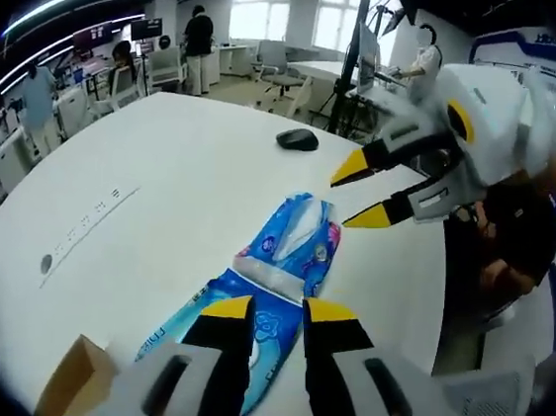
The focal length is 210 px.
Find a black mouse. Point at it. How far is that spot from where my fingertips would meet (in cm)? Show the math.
Where the fingertips would meet: at (276, 282), depth ≈ 12.4 cm
Black mouse: at (296, 139), depth ≈ 46.1 cm
Ahead = object depth - fingertip depth = 46.1 - 12.4 = 33.7 cm
Right of the fingertips ≈ 3.9 cm
Down from the fingertips ≈ -19.4 cm
Total distance = √(ahead² + right² + down²) = √(33.7² + 3.9² + (-19.4)²) = 39.1 cm
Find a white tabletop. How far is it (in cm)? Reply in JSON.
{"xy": [151, 192], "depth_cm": 32.7}
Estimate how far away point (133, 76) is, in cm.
140.1
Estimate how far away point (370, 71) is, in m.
0.633
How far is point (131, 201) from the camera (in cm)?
30.7
